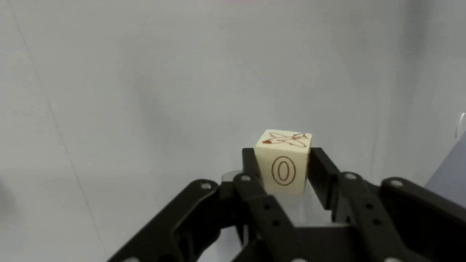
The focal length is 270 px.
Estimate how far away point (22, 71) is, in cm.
10.8
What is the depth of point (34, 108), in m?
0.113
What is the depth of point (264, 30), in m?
0.190
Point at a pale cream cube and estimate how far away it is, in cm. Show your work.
Location: (284, 142)
Opposite edges: (276, 192), (284, 130)
Span in the image = √((284 - 276)² + (192 - 130)²) = 63 px
True span ≈ 4.0 cm
Depth = focal length × true span / span in the image = 270 × 4.0 / 63 = 17.1 cm
